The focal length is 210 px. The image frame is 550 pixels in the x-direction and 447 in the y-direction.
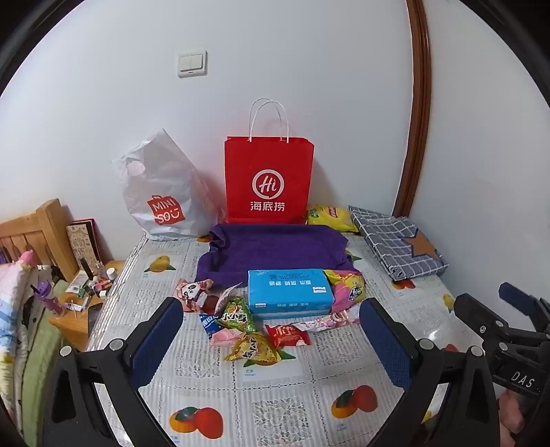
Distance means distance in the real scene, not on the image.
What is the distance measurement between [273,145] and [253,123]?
0.485 feet

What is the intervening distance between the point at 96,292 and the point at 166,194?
491 millimetres

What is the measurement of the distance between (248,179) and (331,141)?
0.32m

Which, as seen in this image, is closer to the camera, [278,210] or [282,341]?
[282,341]

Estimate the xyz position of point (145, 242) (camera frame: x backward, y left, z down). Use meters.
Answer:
(-0.566, 0.385, 0.011)

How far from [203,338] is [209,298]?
9.4cm

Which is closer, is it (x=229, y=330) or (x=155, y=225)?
(x=229, y=330)

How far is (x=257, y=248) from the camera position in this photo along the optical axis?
57.1 centimetres

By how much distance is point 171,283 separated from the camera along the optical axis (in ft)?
1.46

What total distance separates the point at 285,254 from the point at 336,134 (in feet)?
1.42

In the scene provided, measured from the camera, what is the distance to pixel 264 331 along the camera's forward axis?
0.36m

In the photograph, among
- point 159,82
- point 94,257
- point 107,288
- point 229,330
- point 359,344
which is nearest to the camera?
point 229,330

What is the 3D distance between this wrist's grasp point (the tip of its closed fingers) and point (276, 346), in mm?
242

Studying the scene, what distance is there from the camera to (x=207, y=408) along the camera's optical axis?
9.02 inches

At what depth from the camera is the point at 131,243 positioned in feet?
2.36

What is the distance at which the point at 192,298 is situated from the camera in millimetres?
362

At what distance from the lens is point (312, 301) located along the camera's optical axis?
36.4 centimetres

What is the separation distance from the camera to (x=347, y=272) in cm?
43.1

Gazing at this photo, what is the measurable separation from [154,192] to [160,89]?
341 mm

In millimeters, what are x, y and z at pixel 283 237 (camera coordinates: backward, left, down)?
(-612, -36, -4)

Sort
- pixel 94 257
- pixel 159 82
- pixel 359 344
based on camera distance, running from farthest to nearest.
pixel 94 257, pixel 159 82, pixel 359 344

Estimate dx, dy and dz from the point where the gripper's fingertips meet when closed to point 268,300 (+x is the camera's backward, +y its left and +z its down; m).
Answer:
(-0.228, 0.004, 0.072)

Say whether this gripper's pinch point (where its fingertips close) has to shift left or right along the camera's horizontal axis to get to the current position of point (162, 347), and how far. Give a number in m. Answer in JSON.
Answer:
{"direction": "left", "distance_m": 0.050}

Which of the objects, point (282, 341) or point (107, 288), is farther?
point (107, 288)

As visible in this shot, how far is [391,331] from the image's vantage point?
73 millimetres

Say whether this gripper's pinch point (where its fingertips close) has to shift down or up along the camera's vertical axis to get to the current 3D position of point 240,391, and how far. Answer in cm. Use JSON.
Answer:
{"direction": "down", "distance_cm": 20.0}

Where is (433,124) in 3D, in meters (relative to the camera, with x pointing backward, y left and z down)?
(-0.518, -0.601, -0.424)
